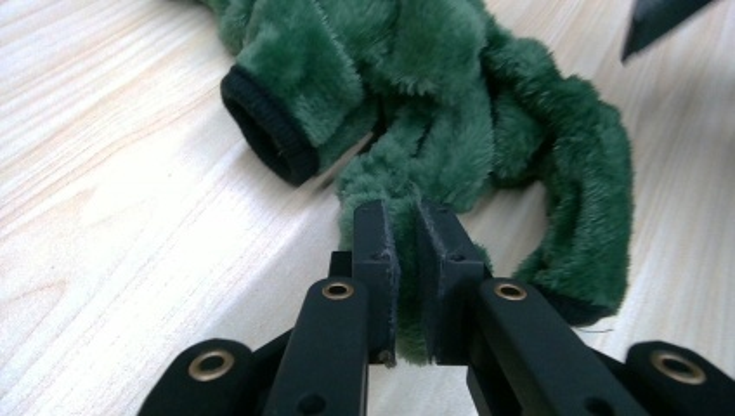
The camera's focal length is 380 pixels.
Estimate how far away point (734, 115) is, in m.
0.225
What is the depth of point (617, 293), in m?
0.119
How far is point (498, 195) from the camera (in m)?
0.176
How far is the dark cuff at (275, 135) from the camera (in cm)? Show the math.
Physical size ≈ 4.6 cm
Edge pixels: (227, 75), (308, 177)
Apparent size = √((308 − 227)² + (177 − 75)²) = 130 px
Distance = focal length × physical size / apparent size = 380 × 4.6 / 130 = 13.4 cm
